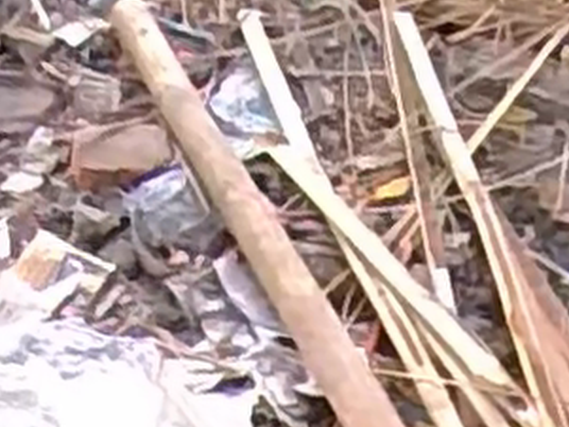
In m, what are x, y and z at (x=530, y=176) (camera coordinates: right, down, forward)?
(0.234, -0.035, 1.213)

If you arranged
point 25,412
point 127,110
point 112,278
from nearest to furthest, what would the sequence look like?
point 25,412, point 112,278, point 127,110

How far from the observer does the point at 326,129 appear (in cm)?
127.6

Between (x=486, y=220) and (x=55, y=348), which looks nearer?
(x=55, y=348)

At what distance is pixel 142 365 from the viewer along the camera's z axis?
1045mm

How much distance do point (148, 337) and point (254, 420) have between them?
115 mm

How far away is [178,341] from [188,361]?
0.088 ft

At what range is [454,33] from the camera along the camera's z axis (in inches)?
52.55

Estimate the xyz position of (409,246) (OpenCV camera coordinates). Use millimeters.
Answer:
(112, 30, 1136)

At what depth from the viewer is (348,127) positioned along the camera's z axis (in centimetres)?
128.0

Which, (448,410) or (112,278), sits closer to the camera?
(448,410)

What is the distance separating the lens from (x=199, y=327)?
1082 mm

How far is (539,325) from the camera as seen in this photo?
1067 millimetres

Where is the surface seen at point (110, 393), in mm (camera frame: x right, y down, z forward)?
(-141, 147, 1018)

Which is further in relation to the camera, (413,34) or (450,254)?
(413,34)

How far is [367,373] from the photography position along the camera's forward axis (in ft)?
3.265

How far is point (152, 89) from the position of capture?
1261mm

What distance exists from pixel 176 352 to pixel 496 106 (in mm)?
426

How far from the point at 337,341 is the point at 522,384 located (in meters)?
0.151

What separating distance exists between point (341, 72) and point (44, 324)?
1.420 feet

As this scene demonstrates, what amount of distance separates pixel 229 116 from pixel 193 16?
161 millimetres

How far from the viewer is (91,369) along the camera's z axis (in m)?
1.038

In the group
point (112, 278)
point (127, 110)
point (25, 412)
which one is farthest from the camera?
point (127, 110)
